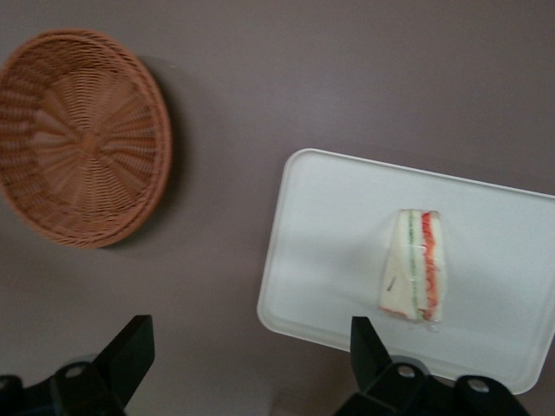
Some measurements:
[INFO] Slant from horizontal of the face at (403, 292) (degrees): 53
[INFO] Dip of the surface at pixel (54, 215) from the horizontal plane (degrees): 53
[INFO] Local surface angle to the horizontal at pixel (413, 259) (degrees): 34
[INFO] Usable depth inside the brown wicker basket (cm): 4.6
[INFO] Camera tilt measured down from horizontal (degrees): 78
